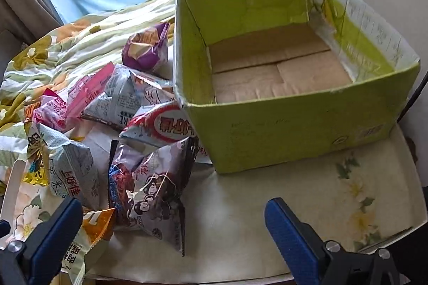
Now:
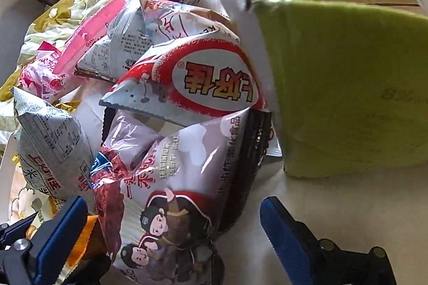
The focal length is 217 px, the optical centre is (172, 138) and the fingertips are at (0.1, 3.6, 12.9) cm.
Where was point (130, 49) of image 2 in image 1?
[124, 105]
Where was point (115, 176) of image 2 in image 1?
[124, 175]
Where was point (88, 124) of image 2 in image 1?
[94, 153]
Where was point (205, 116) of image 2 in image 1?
[169, 142]
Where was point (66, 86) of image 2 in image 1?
[68, 125]
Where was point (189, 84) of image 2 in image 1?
[161, 127]
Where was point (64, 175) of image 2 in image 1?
[84, 184]
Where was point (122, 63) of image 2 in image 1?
[117, 113]
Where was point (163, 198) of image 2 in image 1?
[153, 178]
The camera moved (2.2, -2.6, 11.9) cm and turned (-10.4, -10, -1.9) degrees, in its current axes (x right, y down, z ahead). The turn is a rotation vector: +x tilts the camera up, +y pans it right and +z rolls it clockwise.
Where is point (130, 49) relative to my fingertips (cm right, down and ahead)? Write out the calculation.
Match in image 1: (124, 105)
Lens distortion: small
Corrected for the turn = (124, 105) rotated by (10.4, 10, 1.9) degrees = (163, 63)
Shift in x = 163 - 130 = 33 px
Pixels from centre = 163 - 172 = -9 px
Depth = (focal length * move right - pixels from centre * move ahead) / shift = (217 * 2.2 - (-9) * 11.9) / 33 = (477.4 - (-107.1)) / 33 = 584.5 / 33 = 17.7 cm
Right of the camera ~ -3.7 cm
Down from the camera ~ -7.8 cm
From the fingertips = (right, down, depth) - fingertips = (-3.7, -7.8, 17.7) - (0.1, 3.6, 12.9) = (-3.8, -11.4, 4.8) cm
Would closing now pinch that exact spot? no
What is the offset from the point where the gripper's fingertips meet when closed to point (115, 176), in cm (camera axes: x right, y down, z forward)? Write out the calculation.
Match in image 1: (124, 175)
Lens distortion: small
Corrected for the turn = (124, 175) rotated by (10.4, 10, 1.9) degrees = (163, 134)
Shift in x = 163 - 115 = 48 px
Pixels from centre = 163 - 172 = -9 px
Depth = (focal length * move right - pixels from centre * move ahead) / shift = (217 * 2.2 - (-9) * 11.9) / 48 = (477.4 - (-107.1)) / 48 = 584.5 / 48 = 12.2 cm
Right of the camera = (x - centre x) * depth / focal length = (115 - 172) * 12.2 / 217 = -3.2 cm
Down from the camera = (y - centre y) * depth / focal length = (176 - 138) * 12.2 / 217 = 2.1 cm
From the fingertips = (right, down, depth) - fingertips = (-3.2, 2.1, 12.2) - (0.1, 3.6, 12.9) = (-3.3, -1.5, -0.7) cm
Would closing now pinch that exact spot? maybe
